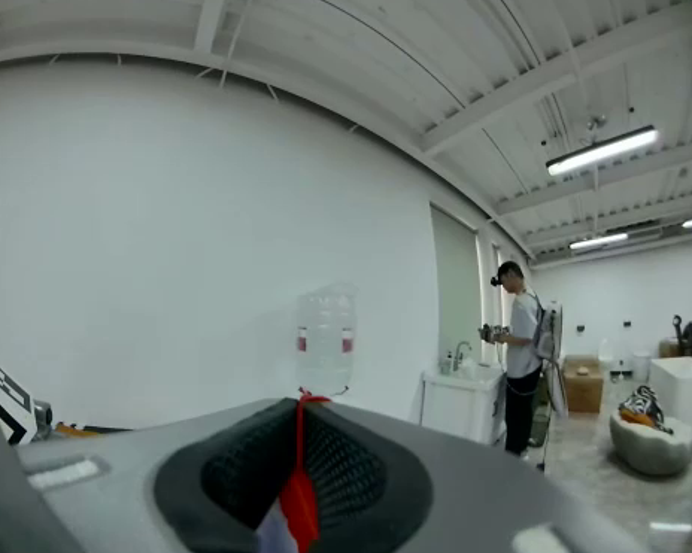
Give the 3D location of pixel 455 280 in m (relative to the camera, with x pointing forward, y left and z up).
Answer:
(2.476, -1.226, -0.041)

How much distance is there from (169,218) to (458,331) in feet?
8.783

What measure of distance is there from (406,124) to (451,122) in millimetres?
386

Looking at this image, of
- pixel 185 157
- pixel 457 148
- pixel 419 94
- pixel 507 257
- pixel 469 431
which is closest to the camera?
pixel 185 157

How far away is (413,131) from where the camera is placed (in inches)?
75.62

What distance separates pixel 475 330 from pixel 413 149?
215.7 cm

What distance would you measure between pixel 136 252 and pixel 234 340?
1.982 feet

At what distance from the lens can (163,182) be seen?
0.826 m

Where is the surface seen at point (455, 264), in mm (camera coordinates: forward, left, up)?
(2541, -1256, 142)

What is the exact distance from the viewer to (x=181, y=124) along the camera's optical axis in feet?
2.967

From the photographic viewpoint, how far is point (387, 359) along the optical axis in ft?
4.827

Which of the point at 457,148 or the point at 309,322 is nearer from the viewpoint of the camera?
the point at 309,322

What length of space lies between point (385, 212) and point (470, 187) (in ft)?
5.156

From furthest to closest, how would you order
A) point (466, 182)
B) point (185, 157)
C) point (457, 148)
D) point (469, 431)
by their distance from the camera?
point (466, 182) → point (457, 148) → point (469, 431) → point (185, 157)

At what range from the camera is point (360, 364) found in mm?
1330

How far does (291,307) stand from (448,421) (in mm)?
1417

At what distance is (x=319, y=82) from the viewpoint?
1.345 meters

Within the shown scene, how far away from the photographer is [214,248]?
936 mm

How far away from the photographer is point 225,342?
2.948 feet

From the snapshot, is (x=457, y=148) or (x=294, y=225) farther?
(x=457, y=148)

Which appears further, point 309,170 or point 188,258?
point 309,170

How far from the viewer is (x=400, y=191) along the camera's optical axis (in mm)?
1902

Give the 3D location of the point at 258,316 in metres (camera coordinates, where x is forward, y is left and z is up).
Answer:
(1.014, 0.415, -0.194)
